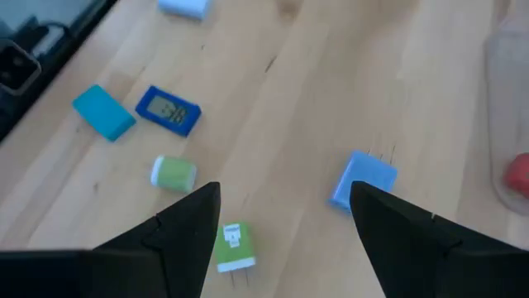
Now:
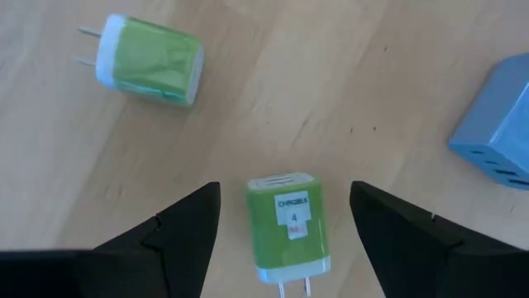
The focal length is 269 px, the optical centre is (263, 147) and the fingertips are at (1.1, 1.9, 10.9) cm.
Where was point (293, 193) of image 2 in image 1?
[232, 225]
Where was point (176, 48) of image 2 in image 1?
[184, 168]
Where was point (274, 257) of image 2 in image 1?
[223, 256]
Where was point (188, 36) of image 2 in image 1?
[189, 162]
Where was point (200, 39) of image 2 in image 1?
[194, 163]
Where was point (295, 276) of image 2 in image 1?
[236, 267]
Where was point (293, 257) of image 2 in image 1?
[233, 256]
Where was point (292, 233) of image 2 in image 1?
[232, 244]
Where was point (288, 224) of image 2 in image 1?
[230, 240]
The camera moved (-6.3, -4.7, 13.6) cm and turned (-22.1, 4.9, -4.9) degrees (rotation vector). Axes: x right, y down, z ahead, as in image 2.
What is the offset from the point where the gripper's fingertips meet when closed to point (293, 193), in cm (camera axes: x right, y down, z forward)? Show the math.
In image 1: (232, 225)
Lens distortion: small
With the camera's turn undone = (232, 225) rotated by (22.1, -4.9, 4.9) degrees = (208, 116)
Shift in x = 208 − 293 = -85 px
Pixels from centre = 208 − 263 = -55 px
Depth = (focal length × move right − pixels from centre × move ahead) / shift = (269 × (-6.3) − (-55) × 13.6) / (-85) = (-1694.7 − (-748)) / (-85) = -946.7 / (-85) = 11.1 cm
Right of the camera = (x − centre x) × depth / focal length = (293 − 263) × 11.1 / 269 = 1.2 cm
Down from the camera = (y − centre y) × depth / focal length = (193 − 147) × 11.1 / 269 = 1.9 cm
Offset = (right, down, depth) − fingertips = (1.2, 1.9, 11.1) − (1.1, 1.9, 10.9) = (0.1, 0.0, 0.2) cm
Between the fingers? yes
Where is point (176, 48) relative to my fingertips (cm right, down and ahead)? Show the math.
In image 1: (184, 168)
Lens distortion: small
With the camera's turn undone = (184, 168) rotated by (22.1, -4.9, 4.9) degrees = (156, 52)
Shift in x = 156 − 176 = -20 px
Pixels from centre = 156 − 263 = -107 px
Depth = (focal length × move right − pixels from centre × move ahead) / shift = (269 × (-6.3) − (-107) × 13.6) / (-20) = (-1694.7 − (-1455.2)) / (-20) = -239.5 / (-20) = 12.0 cm
Right of the camera = (x − centre x) × depth / focal length = (176 − 263) × 12.0 / 269 = -3.9 cm
Down from the camera = (y − centre y) × depth / focal length = (48 − 147) × 12.0 / 269 = -4.4 cm
Offset = (right, down, depth) − fingertips = (-3.9, -4.4, 12.0) − (1.1, 1.9, 10.9) = (-5.0, -6.3, 1.1) cm
Between the fingers? no
